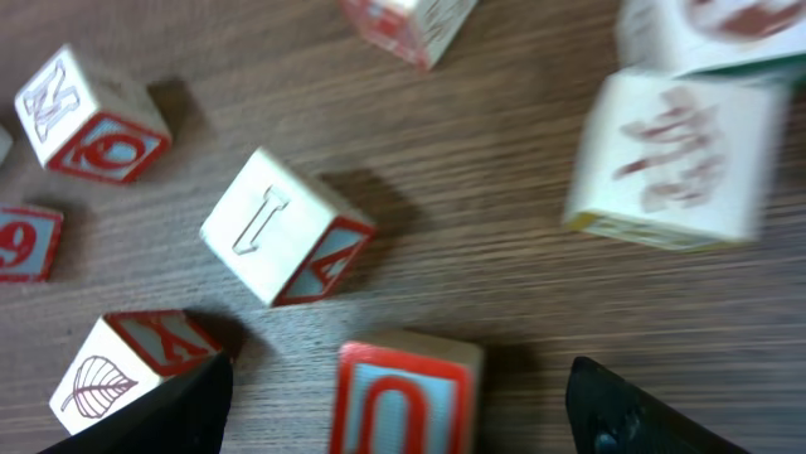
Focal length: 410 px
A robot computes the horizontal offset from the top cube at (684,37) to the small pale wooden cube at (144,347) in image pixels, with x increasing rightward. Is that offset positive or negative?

negative

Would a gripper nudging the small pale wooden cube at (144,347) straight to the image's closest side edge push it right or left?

left

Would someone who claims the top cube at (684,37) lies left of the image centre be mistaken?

yes

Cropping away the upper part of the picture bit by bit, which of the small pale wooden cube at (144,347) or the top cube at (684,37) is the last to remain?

the small pale wooden cube

